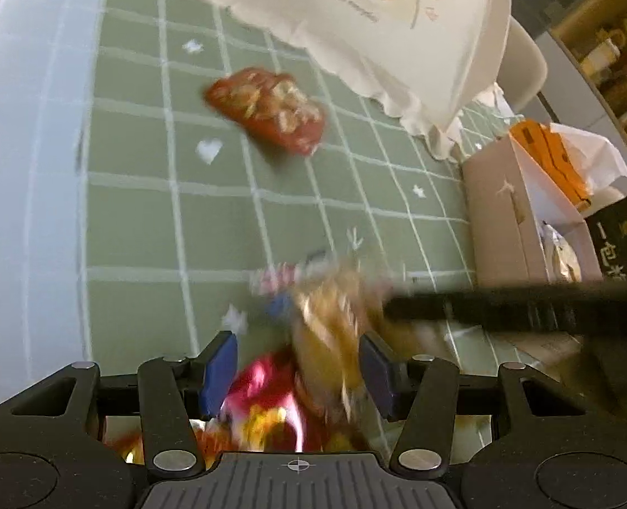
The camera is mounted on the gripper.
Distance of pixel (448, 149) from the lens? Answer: Depth: 0.411 m.
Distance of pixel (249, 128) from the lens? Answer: Depth: 0.255 m.
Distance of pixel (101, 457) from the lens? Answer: Depth: 0.058 m.
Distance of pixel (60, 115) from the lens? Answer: Depth: 0.181 m.
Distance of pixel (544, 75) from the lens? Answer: Depth: 1.007 m.
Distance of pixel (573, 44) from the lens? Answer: Depth: 1.243 m.
